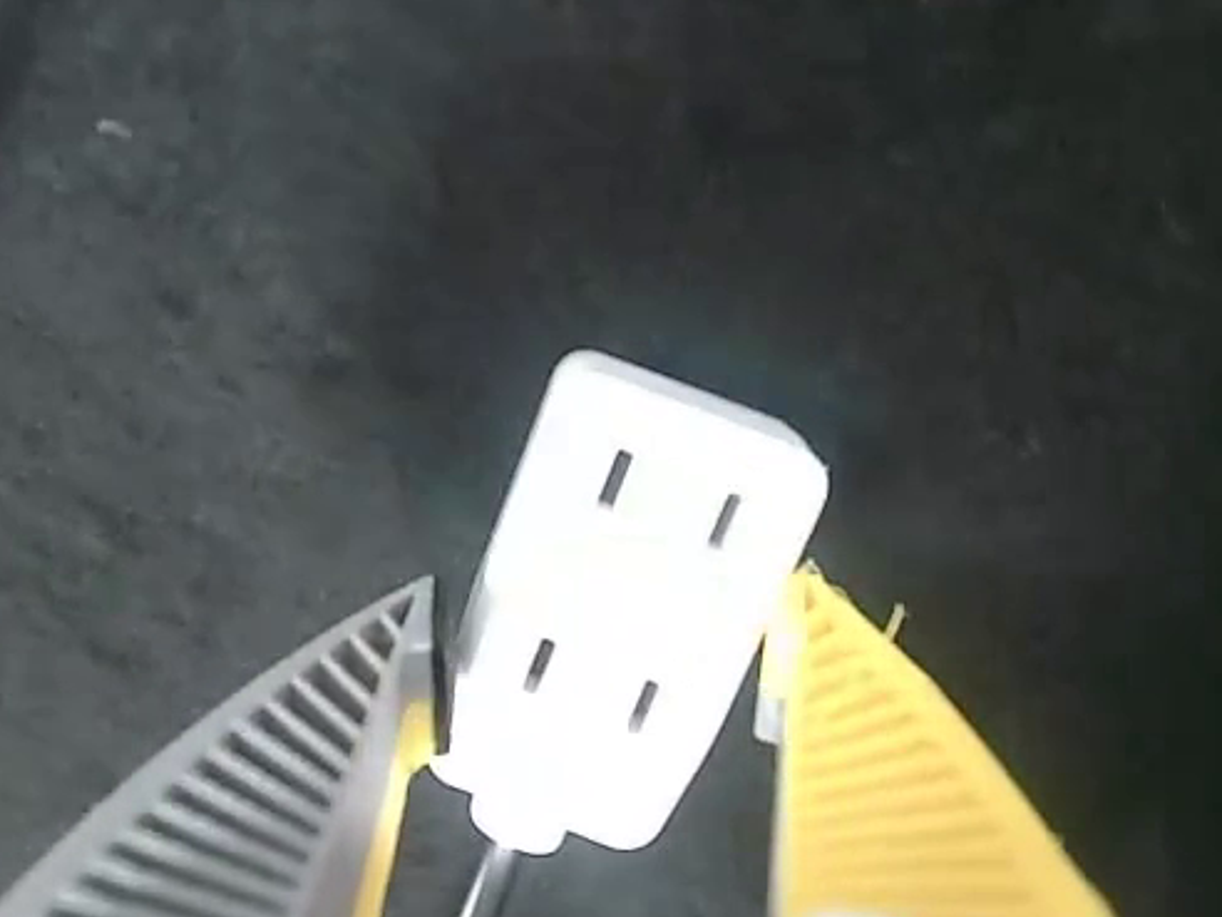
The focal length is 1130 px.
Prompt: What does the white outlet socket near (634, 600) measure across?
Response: Approximately 1.2 inches.

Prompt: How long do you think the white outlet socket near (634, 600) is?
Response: I'd guess 2.3 inches.

